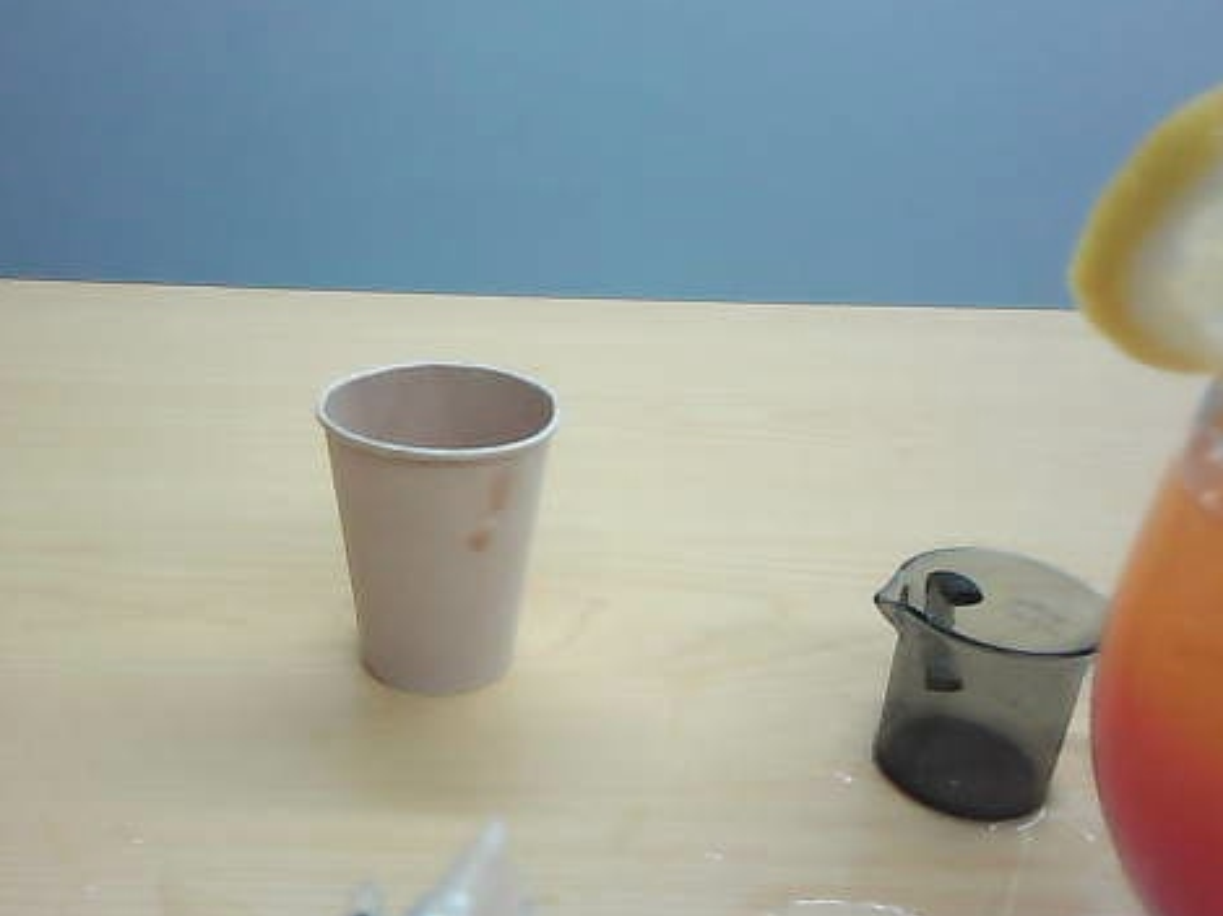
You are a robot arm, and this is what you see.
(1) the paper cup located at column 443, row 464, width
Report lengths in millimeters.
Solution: 61 mm.
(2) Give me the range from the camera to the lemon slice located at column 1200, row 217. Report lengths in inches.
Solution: 5.7 in.
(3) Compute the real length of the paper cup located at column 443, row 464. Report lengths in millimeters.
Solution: 110 mm.
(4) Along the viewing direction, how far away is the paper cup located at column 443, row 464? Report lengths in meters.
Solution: 0.342 m.
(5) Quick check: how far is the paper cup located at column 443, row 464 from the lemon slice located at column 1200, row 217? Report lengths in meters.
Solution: 0.223 m.
